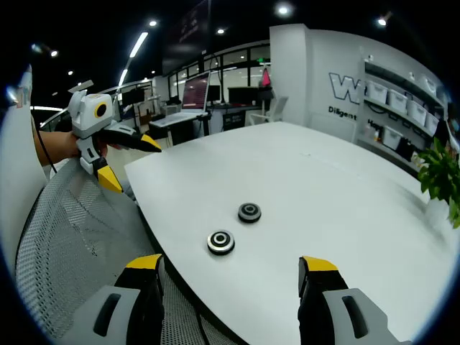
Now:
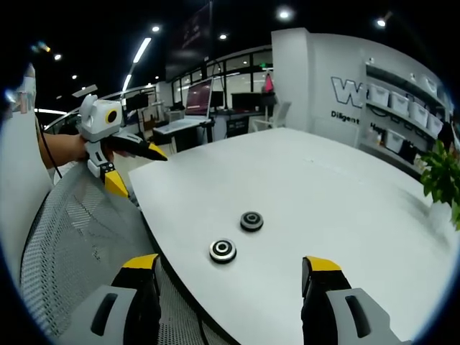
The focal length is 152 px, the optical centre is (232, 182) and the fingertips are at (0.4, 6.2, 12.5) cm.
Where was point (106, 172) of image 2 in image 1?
[98, 169]
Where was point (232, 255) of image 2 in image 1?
[230, 246]
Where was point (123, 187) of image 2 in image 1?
[117, 183]
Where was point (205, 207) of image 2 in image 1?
[202, 199]
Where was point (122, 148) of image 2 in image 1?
[115, 141]
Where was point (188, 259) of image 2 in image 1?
[186, 252]
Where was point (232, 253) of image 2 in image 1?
[230, 244]
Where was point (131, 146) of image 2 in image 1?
[123, 139]
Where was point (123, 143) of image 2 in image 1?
[116, 135]
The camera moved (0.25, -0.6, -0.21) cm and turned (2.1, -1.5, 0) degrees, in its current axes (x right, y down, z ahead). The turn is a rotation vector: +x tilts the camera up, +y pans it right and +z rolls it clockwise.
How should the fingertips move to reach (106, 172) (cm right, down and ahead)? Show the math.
Same point in image 1: (98, 169)
Lens distortion: too large to triangulate
Depth by eye ≈ 16.4 cm
Right of the camera ≈ -18.3 cm
Down from the camera ≈ -1.3 cm
From the fingertips = (right, down, depth) − fingertips = (-18.3, -1.3, 16.4) − (0.4, 6.2, 12.5) = (-18.7, -7.5, 3.9) cm
Between the fingers? no
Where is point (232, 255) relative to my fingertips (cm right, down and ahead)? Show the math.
Same point in image 1: (230, 246)
Lens distortion: small
Corrected for the turn = (230, 246) rotated by (-2.1, 1.5, 0) degrees = (234, 253)
Parallax in x = 234 − 232 = 2 px, too small to triangulate
Depth by eye ≈ 21.2 cm
Right of the camera ≈ 0.1 cm
Down from the camera ≈ 11.1 cm
From the fingertips = (right, down, depth) − fingertips = (0.1, 11.1, 21.2) − (0.4, 6.2, 12.5) = (-0.3, 4.9, 8.7) cm
Between the fingers? no
